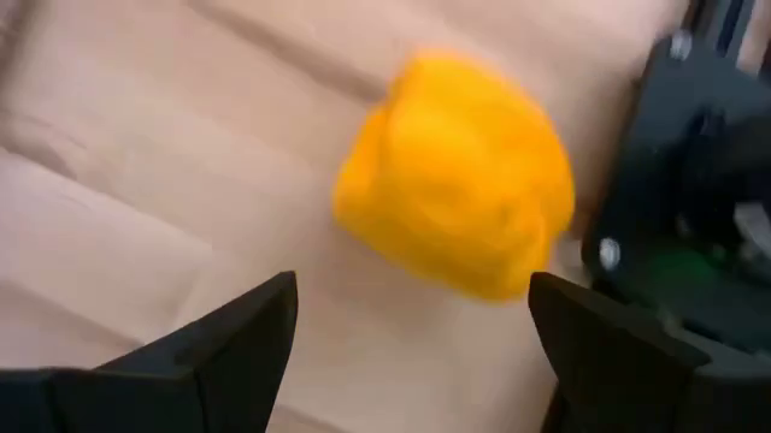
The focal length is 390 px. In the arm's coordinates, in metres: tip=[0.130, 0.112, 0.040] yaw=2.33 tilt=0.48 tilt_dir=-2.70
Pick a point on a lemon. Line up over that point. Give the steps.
Lemon: pixel (455, 225)
Going straight down, the gripper lands at: (385, 273)
Error right in the image ≈ 0.009 m
Error up in the image ≈ 0.016 m
Image right, in the arm's axes = (cos(yaw), sin(yaw)) = (cos(2.33), sin(2.33)) = (-0.688, 0.725)
Image up, in the arm's axes = (-sin(yaw), cos(yaw)) = (-0.725, -0.688)
Move = error right * image right + error up * image up = 0.009 * (-0.688, 0.725) + 0.016 * (-0.725, -0.688) = (-0.018, -0.004) m
New position = tip + move = (0.130, 0.112) + (-0.018, -0.004) = (0.112, 0.108) m
Distance to move = sqrt((-0.018)^2 + (-0.004)^2) = 0.018 m
Lined up before the move (within 0.02 m)? 0.018 < 0.02, so yes
